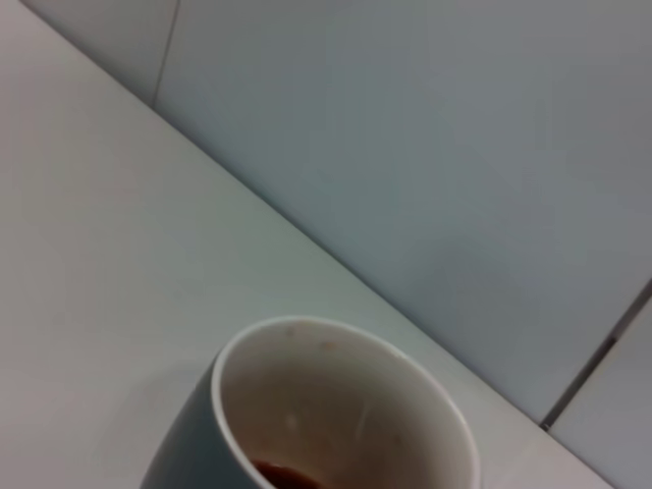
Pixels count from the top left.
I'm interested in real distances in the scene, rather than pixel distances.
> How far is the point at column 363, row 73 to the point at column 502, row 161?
111 mm.
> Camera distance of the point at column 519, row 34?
332 mm.
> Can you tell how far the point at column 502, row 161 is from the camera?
348 mm.
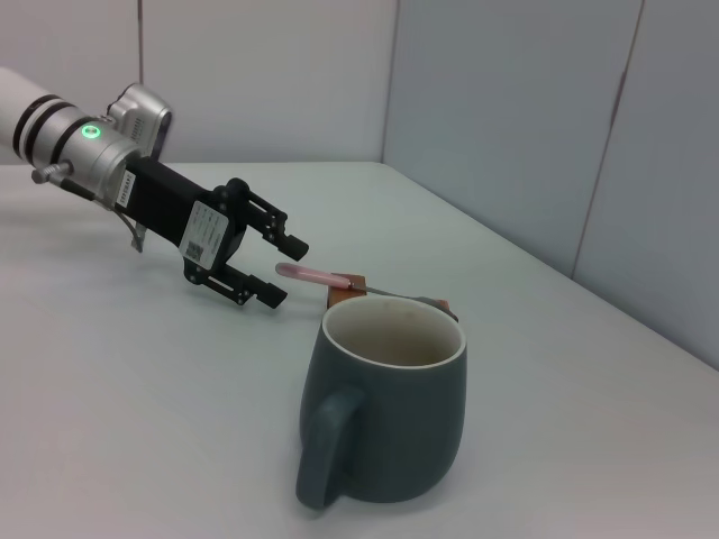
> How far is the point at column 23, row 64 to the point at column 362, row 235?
466 mm.
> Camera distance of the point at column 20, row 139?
525 mm.
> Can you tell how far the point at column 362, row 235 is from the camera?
737 mm.
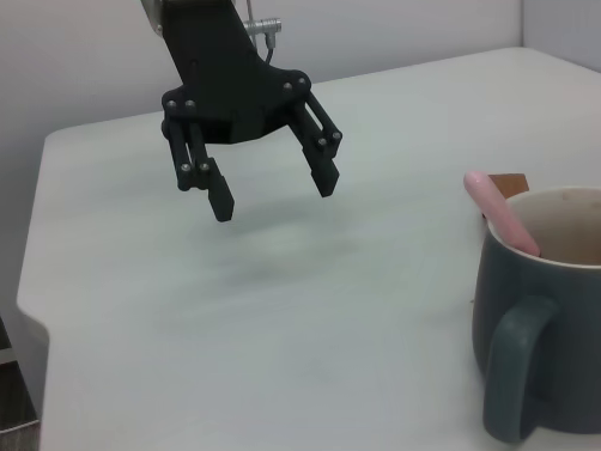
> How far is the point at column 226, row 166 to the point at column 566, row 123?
317 mm.
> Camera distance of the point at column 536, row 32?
909 mm.
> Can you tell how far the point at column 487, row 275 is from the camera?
324 mm.
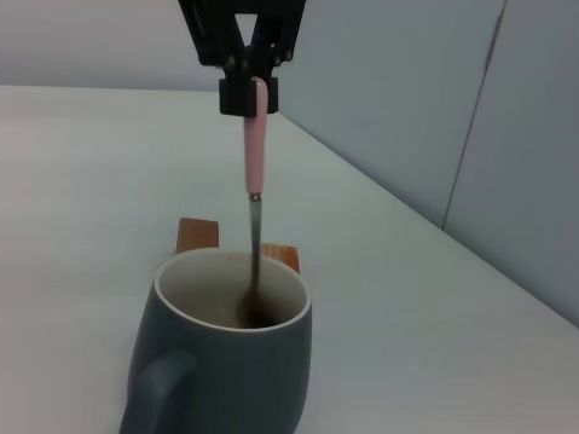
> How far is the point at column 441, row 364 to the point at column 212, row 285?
182 mm.
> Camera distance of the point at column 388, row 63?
761 mm.
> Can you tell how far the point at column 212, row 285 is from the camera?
403 mm.
